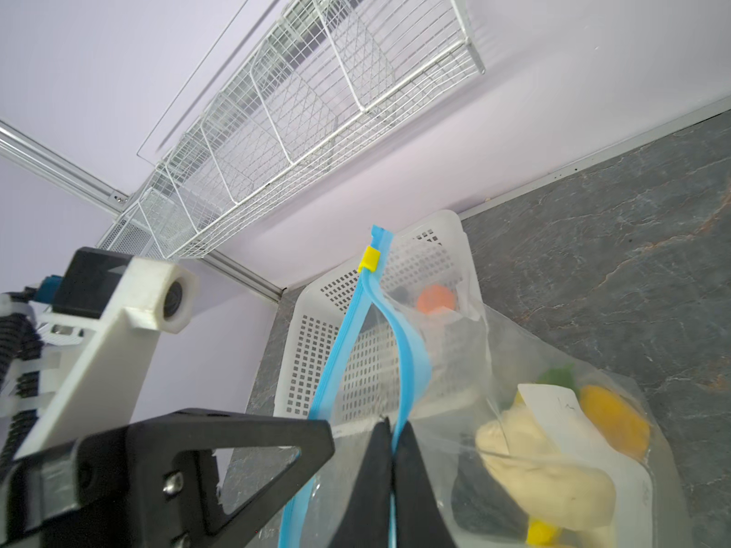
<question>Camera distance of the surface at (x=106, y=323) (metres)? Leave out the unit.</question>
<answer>0.142</answer>
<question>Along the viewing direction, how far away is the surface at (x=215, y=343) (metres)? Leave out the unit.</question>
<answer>0.801</answer>
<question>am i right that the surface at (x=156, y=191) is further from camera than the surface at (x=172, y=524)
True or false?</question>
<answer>true</answer>
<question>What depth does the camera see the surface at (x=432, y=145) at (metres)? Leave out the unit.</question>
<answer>0.499</answer>
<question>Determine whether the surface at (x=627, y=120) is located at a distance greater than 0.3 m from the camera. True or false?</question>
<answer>true</answer>
